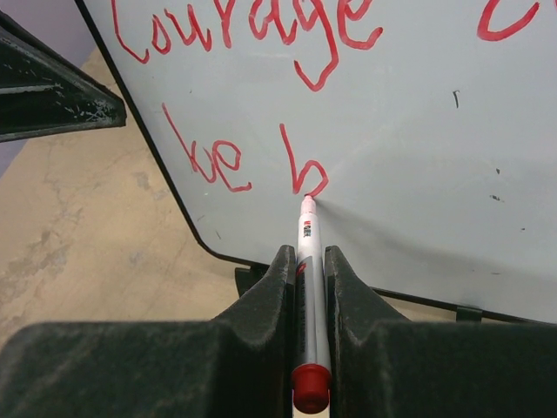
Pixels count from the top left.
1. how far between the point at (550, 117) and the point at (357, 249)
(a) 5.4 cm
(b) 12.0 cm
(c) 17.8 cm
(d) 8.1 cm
(b) 12.0 cm
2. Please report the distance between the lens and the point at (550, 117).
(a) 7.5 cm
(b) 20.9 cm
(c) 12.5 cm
(c) 12.5 cm
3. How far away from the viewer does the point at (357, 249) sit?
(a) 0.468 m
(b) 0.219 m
(b) 0.219 m
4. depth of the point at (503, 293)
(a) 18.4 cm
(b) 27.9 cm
(a) 18.4 cm
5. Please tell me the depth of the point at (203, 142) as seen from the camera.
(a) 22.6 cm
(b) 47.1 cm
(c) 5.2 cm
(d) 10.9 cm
(a) 22.6 cm
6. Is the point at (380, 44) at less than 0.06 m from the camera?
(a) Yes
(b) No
(b) No
